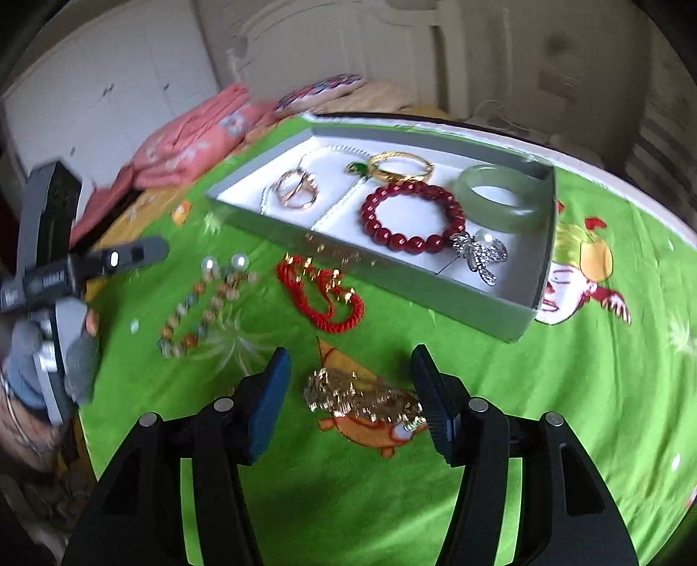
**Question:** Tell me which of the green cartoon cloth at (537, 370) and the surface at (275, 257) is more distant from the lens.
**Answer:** the surface at (275, 257)

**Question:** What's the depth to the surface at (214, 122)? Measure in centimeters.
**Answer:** approximately 85.8 cm

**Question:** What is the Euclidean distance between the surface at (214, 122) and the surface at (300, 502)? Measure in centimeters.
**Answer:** approximately 122.6 cm

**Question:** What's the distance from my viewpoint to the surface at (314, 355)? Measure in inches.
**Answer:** approximately 5.5 in

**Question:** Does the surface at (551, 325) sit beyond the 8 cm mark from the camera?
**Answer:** yes

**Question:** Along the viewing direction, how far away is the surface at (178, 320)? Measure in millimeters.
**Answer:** approximately 171 mm

